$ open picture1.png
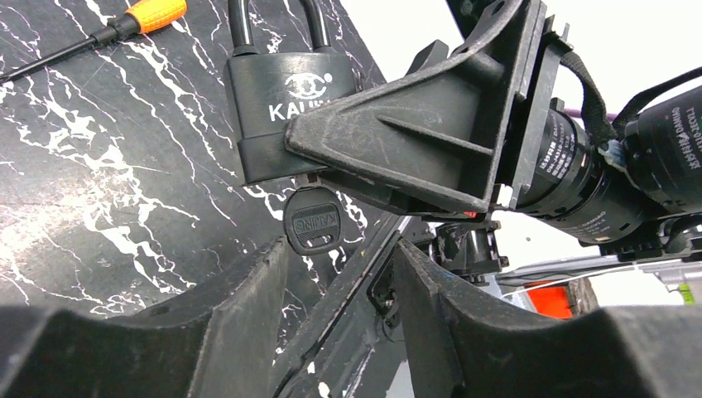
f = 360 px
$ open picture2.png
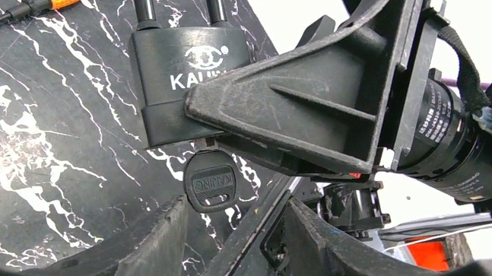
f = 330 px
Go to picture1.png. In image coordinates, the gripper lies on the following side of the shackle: right.
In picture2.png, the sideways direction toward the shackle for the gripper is left.
